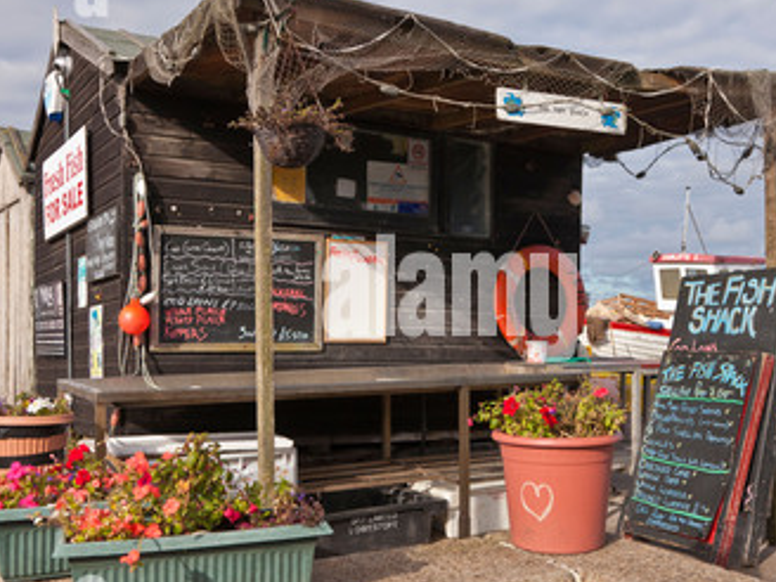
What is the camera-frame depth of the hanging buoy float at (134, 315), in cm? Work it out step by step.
Edges: (135, 298), (135, 336)
Physical size parallel to the image plane ≈ 27.8 cm
Size in pixels = 336 - 298 = 38 px
Focal length ≈ 830 px
Depth = focal length * physical size / size in pixels = 830 * 27.8 / 38 = 607.2 cm
